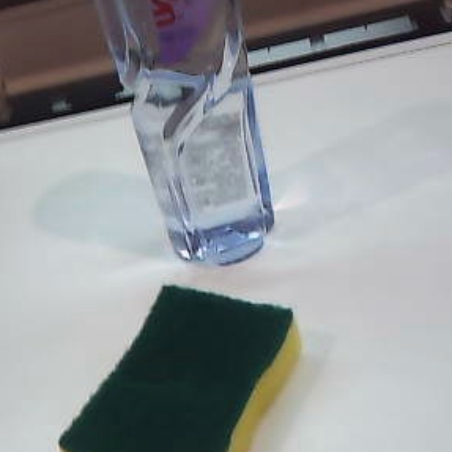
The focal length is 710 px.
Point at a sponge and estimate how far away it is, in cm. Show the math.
Pixel: (156, 443)
Endpoints: (119, 364), (252, 431)
Apparent size = sqrt((252 - 119)^2 + (431 - 364)^2) = 149 px
Physical size ≈ 6.7 cm
Depth = focal length * physical size / apparent size = 710 * 6.7 / 149 = 31.9 cm
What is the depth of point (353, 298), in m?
0.358
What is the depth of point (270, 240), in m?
0.404
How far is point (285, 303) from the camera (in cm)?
36.7
